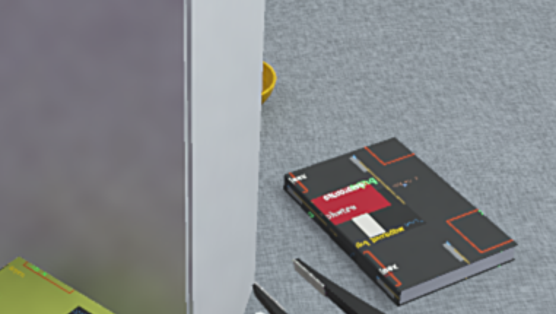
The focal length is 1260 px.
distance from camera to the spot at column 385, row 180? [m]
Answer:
1.38 meters or so.
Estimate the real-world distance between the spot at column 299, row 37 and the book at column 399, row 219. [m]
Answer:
Around 0.41 meters, point to point.
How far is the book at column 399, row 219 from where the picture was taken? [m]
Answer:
1.32 meters or so.
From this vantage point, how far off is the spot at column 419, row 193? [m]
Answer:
1.36 meters, roughly.
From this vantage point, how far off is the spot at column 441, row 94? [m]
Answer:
Its depth is about 1.56 meters.
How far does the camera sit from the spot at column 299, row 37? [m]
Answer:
It's roughly 1.65 meters from the lens.
